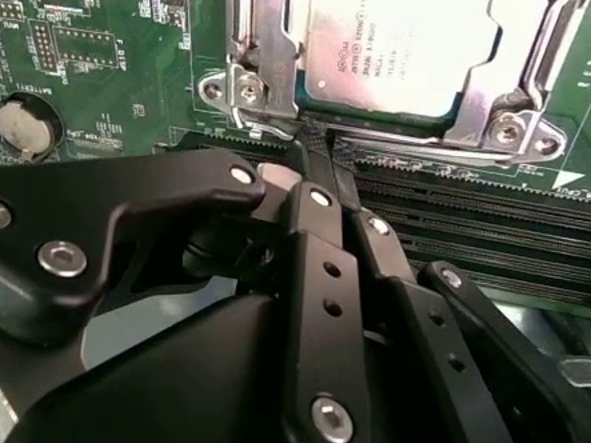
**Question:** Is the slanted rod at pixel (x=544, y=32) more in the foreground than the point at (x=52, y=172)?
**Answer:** No

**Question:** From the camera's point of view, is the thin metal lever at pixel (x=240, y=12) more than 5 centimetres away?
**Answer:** Yes

